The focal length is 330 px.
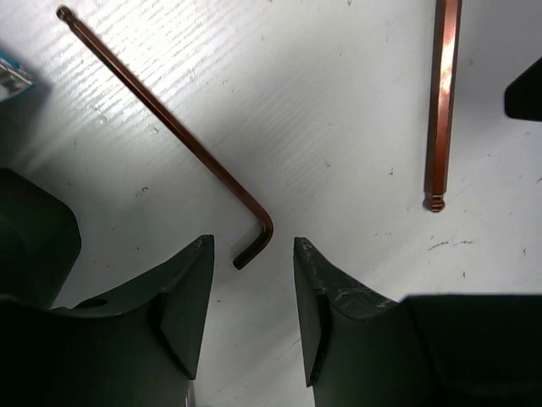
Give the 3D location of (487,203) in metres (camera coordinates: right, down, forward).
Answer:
(0.149, -0.002, 0.220)

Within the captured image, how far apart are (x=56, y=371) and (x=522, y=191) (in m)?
0.272

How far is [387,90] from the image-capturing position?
0.181 meters

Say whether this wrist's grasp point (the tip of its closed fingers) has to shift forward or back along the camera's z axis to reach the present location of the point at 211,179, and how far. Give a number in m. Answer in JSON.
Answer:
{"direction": "forward", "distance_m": 0.025}

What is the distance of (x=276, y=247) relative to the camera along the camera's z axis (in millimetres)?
196

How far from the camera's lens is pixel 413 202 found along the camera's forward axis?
207 millimetres

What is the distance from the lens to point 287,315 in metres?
0.213

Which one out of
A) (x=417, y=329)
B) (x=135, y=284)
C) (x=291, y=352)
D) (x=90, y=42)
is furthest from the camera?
(x=291, y=352)

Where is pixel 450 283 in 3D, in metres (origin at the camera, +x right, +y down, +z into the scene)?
(0.132, 0.055, 0.235)

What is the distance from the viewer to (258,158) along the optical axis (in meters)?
0.177

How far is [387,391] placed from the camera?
5.0 centimetres

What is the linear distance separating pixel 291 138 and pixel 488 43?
4.90 inches

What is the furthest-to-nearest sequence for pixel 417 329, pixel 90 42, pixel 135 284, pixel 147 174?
pixel 147 174
pixel 90 42
pixel 135 284
pixel 417 329

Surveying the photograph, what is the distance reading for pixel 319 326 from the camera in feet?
0.281

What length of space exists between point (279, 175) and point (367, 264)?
85 mm

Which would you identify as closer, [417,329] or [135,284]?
[417,329]

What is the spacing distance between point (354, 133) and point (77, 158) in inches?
5.61

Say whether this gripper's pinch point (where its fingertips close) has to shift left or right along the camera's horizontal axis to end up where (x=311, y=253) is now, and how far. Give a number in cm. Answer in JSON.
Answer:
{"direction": "right", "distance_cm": 2.2}

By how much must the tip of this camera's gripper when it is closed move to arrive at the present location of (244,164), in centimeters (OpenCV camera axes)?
(-0.5, -3.9, 2.7)

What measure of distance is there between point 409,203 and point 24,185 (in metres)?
0.207

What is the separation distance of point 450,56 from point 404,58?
25 millimetres

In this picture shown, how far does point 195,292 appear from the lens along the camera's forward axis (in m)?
0.123

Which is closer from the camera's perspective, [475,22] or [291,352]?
[475,22]

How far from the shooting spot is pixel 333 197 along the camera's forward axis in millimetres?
194

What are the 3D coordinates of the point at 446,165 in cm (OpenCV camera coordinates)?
(10.8, -2.4, 19.5)

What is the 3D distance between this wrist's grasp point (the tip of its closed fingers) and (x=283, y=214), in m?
0.045

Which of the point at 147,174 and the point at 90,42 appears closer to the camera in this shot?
the point at 90,42
